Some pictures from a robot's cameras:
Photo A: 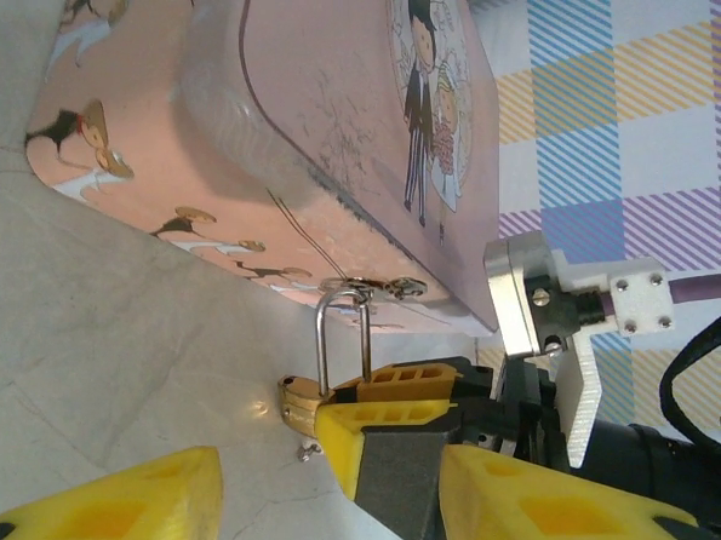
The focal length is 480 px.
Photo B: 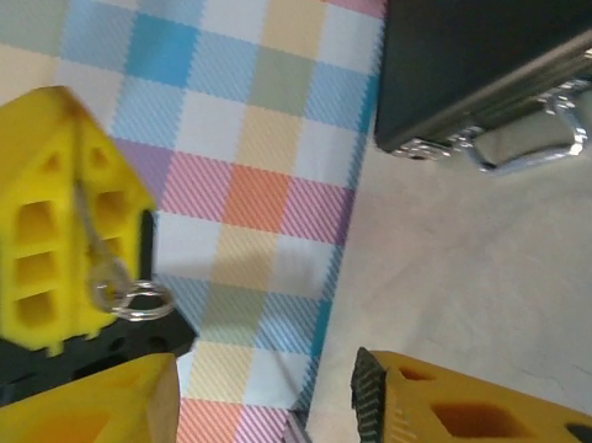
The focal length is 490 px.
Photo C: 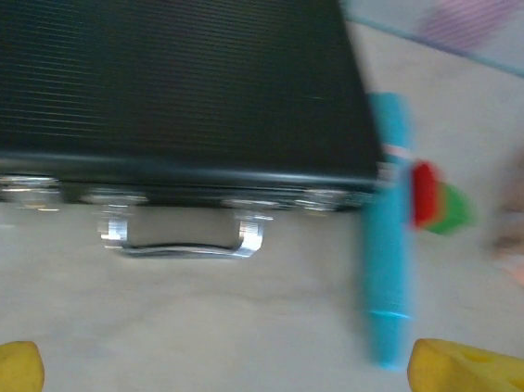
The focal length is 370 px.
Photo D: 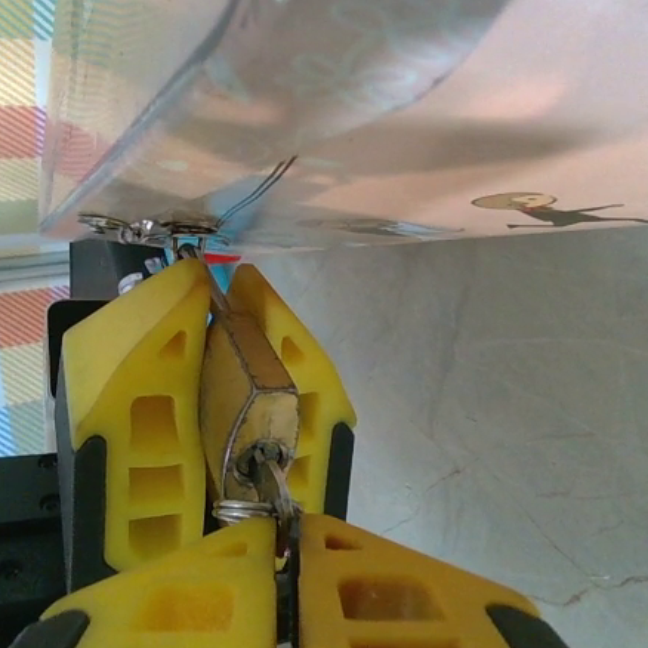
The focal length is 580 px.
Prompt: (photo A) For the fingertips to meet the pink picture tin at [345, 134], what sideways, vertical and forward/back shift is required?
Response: Right: 0.005 m / up: 0.054 m / forward: 0.072 m

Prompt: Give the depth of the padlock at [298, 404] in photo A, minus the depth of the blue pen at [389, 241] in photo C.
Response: -0.043 m

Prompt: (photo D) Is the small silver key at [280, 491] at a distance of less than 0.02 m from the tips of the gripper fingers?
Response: Yes

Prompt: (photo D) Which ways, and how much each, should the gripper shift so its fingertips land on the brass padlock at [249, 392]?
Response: Left: 0.006 m / up: 0.022 m / forward: 0.011 m

